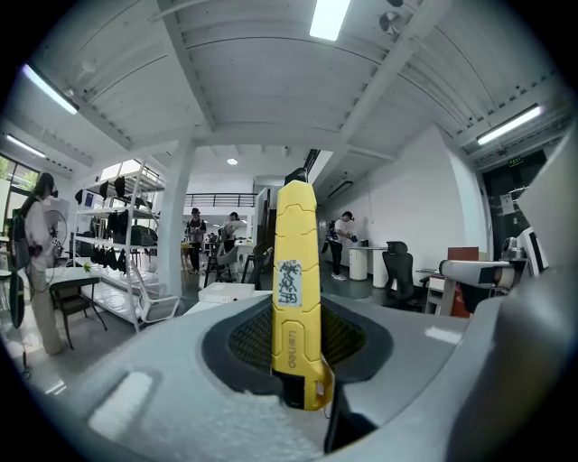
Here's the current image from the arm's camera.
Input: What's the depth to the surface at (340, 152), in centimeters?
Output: 205.9 cm, roughly.
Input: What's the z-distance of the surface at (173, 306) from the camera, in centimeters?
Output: The depth is 97.7 cm.
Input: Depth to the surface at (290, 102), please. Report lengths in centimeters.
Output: Close to 136.6 cm.
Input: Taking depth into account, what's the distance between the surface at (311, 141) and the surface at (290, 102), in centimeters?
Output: Roughly 62.6 cm.
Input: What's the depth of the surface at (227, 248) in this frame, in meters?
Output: The surface at (227, 248) sits about 3.172 m away.
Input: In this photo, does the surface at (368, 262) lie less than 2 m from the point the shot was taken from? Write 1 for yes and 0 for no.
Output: 0
